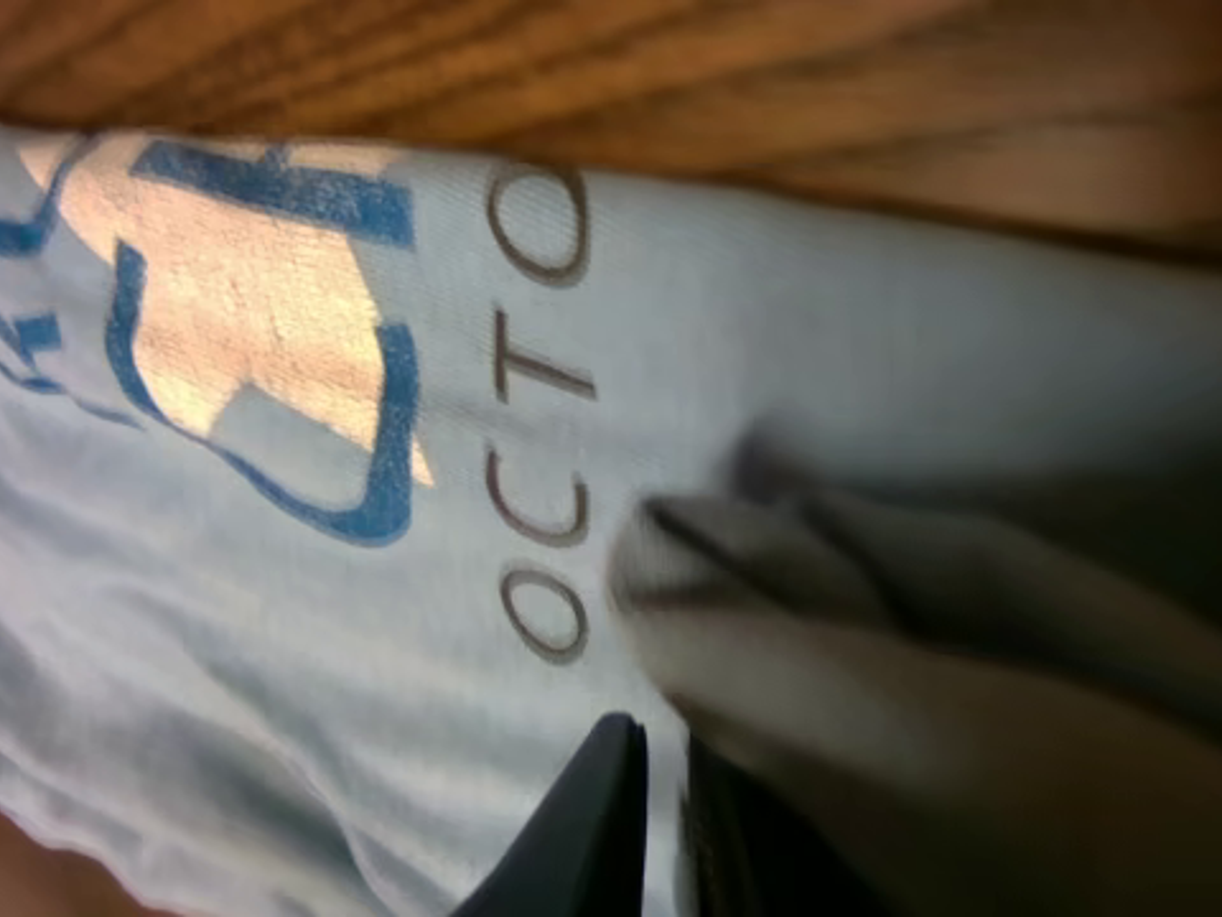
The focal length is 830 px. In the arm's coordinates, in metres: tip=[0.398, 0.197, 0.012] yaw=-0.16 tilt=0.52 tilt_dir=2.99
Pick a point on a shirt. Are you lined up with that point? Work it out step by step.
Shirt: at (240, 533)
Spot straight below the gripper: (694, 719)
Error right in the image ≈ -0.094 m
Error up in the image ≈ -0.003 m
Image right, in the arm's axes = (cos(yaw), sin(yaw)) = (cos(-0.16), sin(-0.16)) = (0.987, -0.159)
Image up, in the arm's axes = (-sin(yaw), cos(yaw)) = (0.159, 0.987)
Move = error right * image right + error up * image up = -0.094 * (0.987, -0.159) + (-0.003) * (0.159, 0.987) = (-0.093, 0.012) m
New position = tip + move = (0.398, 0.197) + (-0.093, 0.012) = (0.305, 0.209) m
Distance to move = sqrt((-0.093)^2 + 0.012^2) = 0.094 m
Lined up (within 0.02 m)? 0.094 >= 0.02, so no
